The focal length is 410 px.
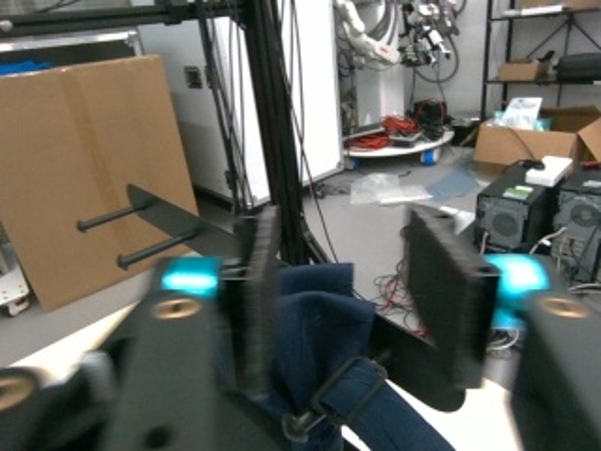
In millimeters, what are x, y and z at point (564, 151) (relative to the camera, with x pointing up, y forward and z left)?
(374, 2043, -1330)

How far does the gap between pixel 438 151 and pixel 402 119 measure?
0.337 m

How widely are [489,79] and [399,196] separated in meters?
1.217

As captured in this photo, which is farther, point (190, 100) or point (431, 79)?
point (431, 79)

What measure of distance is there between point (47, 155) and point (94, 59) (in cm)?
48.8

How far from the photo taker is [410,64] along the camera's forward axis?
2.680 m

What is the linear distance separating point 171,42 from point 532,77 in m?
2.143

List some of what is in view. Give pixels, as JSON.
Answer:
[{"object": "dark blue cloth", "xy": [316, 329]}]

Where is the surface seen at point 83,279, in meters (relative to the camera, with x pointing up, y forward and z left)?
(-0.228, 1.728, 0.921)

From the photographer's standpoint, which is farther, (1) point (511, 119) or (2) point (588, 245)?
(1) point (511, 119)

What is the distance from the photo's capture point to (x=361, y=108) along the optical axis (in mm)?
2999

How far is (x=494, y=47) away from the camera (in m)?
2.832

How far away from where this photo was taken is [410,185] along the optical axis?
242.6 cm

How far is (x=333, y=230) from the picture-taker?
2.067m

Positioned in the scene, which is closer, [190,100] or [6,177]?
[6,177]

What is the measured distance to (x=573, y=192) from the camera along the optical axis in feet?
4.401

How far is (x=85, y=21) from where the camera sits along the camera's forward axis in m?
0.934

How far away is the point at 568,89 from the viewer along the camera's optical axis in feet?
8.014
